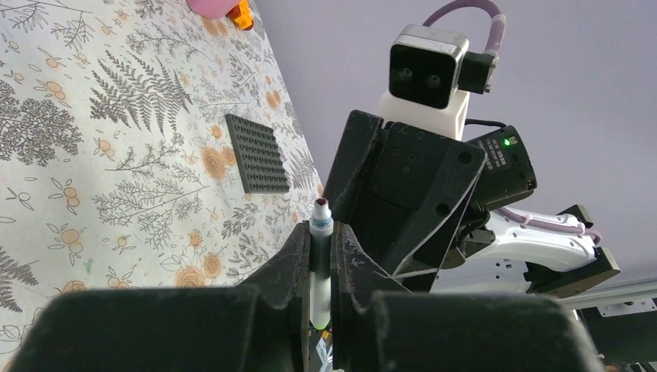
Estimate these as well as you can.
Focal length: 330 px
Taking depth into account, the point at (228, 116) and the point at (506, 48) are 59 centimetres apart.
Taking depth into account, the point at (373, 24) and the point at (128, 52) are 55 centimetres apart.
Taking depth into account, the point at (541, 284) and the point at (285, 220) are 40 centimetres apart.
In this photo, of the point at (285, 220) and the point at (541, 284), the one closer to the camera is the point at (541, 284).
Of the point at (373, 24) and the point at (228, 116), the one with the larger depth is the point at (373, 24).
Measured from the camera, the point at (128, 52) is 37 centimetres away.
